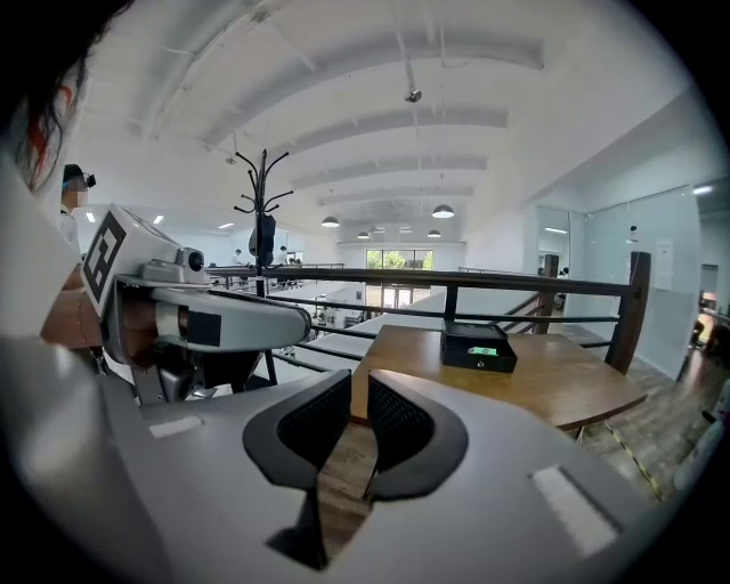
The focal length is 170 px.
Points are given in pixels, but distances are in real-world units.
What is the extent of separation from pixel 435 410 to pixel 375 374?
43mm

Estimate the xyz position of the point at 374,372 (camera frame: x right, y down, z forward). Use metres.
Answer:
(0.006, 0.051, 0.099)

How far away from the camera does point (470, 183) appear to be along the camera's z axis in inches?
153.79

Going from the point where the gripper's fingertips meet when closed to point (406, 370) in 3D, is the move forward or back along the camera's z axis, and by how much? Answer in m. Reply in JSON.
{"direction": "forward", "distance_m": 0.392}

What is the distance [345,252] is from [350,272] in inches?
230.74

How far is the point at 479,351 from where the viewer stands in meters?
0.463

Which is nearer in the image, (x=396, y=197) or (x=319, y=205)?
(x=396, y=197)

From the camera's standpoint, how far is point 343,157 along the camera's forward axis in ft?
11.256

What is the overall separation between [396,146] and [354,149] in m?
0.915

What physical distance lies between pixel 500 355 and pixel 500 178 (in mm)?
4129

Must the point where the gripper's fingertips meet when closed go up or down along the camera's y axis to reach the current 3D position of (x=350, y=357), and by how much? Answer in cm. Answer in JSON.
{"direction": "down", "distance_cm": 41.7}

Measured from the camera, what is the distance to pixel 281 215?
495.1cm

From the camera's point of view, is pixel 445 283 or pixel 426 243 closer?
pixel 445 283

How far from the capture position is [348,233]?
6.516 m

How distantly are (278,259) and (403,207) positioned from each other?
4.811 m

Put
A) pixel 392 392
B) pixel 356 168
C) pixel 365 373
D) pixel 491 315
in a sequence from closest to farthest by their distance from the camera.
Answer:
pixel 392 392 → pixel 365 373 → pixel 491 315 → pixel 356 168

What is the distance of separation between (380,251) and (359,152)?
375.9cm

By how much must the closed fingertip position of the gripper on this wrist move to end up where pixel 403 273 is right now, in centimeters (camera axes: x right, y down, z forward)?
(21.2, -13.8, 79.0)

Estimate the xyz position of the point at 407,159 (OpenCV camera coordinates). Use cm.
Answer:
(100.5, -302.0, 338.4)

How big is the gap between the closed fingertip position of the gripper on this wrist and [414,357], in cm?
53.3

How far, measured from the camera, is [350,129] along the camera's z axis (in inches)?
101.32

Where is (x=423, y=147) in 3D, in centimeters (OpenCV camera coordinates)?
(125.7, -300.2, 294.5)

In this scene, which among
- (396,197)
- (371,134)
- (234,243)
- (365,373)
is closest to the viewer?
(365,373)

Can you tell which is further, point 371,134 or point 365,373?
point 371,134

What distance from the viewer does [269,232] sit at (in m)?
0.836

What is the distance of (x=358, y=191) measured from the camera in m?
4.843

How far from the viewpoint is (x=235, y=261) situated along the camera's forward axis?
547.4cm
